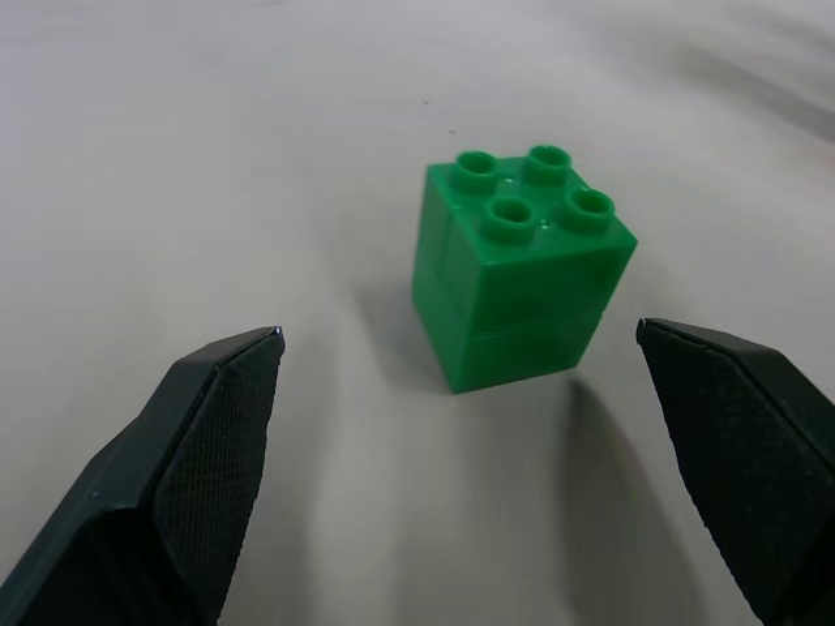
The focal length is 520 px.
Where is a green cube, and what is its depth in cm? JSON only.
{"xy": [518, 268], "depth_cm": 9.3}
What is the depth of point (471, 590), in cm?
8.9
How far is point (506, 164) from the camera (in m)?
0.111
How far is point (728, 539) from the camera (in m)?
0.072
